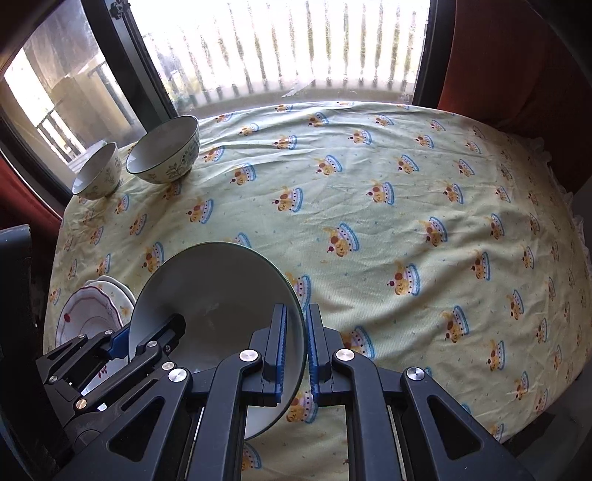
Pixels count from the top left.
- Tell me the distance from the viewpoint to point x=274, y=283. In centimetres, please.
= 11.8
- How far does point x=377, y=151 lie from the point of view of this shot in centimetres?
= 29.5
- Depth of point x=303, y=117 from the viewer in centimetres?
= 33.7
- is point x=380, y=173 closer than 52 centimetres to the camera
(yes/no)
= Yes
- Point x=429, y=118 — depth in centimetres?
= 32.9
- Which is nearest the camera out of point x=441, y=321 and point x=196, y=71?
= point x=441, y=321
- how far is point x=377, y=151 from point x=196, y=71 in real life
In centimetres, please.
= 55.0
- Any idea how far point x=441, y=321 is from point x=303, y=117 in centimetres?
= 36.2
